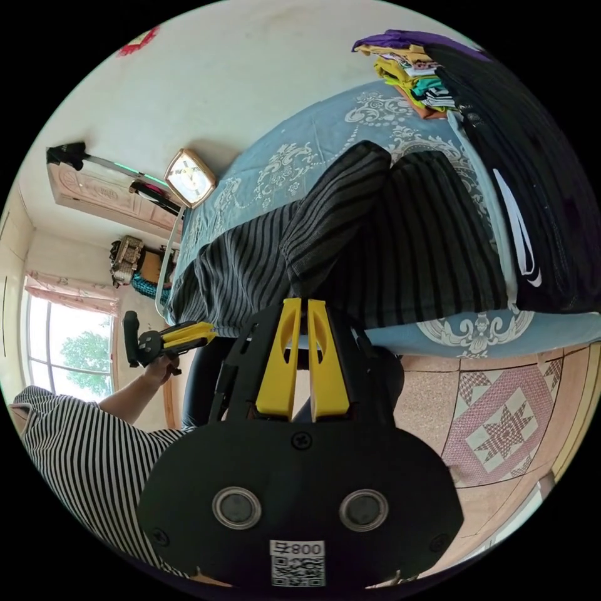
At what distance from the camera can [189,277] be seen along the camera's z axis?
54.4 cm

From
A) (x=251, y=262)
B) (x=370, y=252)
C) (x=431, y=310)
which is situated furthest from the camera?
(x=251, y=262)

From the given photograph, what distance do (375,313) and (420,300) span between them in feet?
0.184

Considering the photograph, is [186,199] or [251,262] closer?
[251,262]

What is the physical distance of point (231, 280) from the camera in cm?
39.1

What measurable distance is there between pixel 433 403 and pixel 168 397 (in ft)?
10.207

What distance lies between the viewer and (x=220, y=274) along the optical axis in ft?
1.416

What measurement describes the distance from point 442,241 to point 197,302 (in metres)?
0.615

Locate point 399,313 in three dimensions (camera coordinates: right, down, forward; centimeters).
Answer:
(11.1, 0.9, 18.3)

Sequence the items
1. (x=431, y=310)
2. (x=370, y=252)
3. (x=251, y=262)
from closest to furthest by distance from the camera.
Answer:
(x=431, y=310), (x=370, y=252), (x=251, y=262)

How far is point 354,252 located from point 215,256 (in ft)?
1.274

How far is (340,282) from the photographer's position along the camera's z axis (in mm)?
235

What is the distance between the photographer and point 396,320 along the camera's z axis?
185 millimetres

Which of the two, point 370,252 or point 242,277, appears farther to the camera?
point 242,277

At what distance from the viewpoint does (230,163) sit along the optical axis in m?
0.678

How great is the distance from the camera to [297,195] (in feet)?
1.119

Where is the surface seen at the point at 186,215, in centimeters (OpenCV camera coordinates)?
(-73.2, -56.9, 87.9)

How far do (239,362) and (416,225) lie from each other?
0.245 meters

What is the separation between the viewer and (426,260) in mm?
174

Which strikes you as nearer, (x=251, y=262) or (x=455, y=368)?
(x=251, y=262)

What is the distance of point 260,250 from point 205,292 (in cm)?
25.5

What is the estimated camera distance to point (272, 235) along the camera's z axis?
0.318 m

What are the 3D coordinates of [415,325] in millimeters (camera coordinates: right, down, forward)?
(133, 23, 181)
